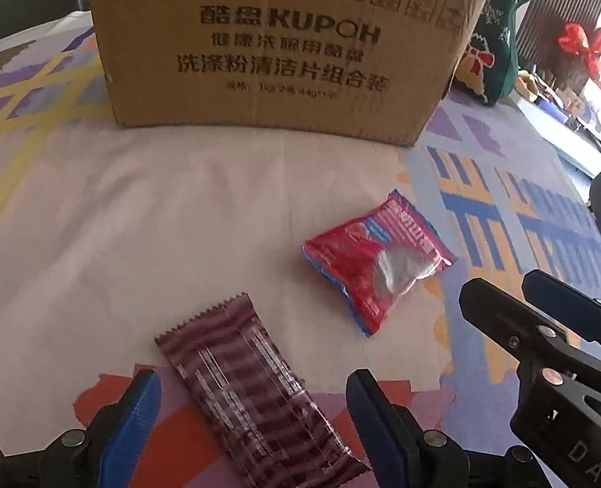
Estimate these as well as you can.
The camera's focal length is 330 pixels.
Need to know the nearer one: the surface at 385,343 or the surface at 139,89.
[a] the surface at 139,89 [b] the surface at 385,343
[b] the surface at 385,343
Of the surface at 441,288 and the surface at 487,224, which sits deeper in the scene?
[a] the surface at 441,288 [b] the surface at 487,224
[b] the surface at 487,224
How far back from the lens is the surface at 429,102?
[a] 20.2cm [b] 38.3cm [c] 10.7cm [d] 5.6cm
[a] 20.2cm
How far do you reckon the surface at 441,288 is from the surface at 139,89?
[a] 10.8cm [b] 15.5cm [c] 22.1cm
[c] 22.1cm
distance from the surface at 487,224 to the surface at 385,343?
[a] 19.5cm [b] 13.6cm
[b] 13.6cm
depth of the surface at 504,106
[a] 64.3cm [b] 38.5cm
[b] 38.5cm
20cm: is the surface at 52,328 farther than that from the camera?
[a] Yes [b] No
[b] No
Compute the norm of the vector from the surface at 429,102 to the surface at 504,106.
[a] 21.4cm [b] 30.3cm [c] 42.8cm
[b] 30.3cm
